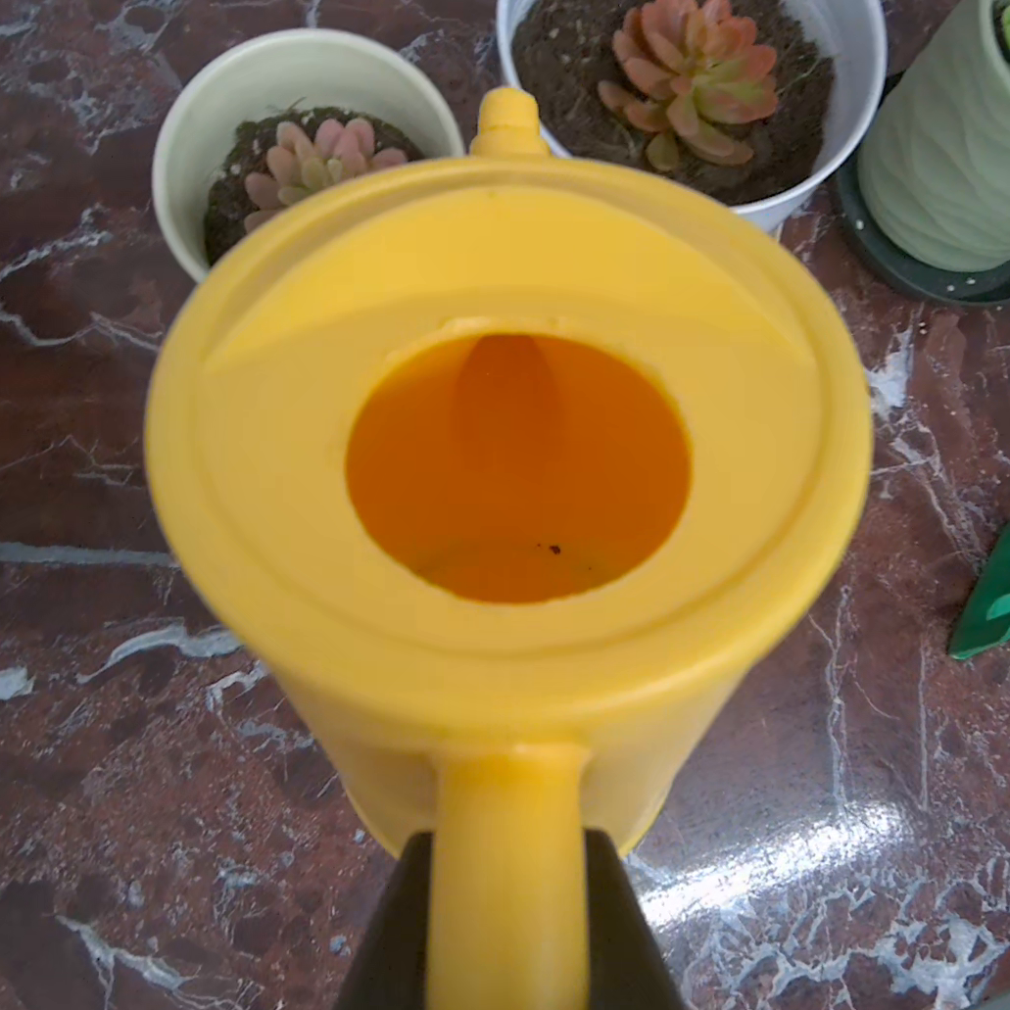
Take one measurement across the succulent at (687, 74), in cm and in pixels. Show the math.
Real span ~ 6.4 cm
Edges: (636, 7), (750, 156)
Apparent span = sqrt((750 - 636)**2 + (156 - 7)**2) = 188 px
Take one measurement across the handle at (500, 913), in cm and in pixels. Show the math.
Real span ~ 1.4 cm
Edges: (430, 913), (586, 913)
Apparent span = 586 - 430 = 156 px
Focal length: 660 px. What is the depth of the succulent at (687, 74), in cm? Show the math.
Depth = focal length * real span / apparent span = 660 * 6.4 / 188 = 22.5 cm
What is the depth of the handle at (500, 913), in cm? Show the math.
Depth = focal length * real span / apparent span = 660 * 1.4 / 156 = 5.9 cm
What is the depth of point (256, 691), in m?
0.282
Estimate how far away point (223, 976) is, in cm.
26.1
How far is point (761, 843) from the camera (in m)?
0.285
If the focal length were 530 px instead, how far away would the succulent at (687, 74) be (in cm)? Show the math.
Depth = focal length * real span / apparent span = 530 * 6.4 / 188 = 18.0 cm
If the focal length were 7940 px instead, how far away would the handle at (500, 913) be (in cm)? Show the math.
Depth = focal length * real span / apparent span = 7940 * 1.4 / 156 = 71.3 cm
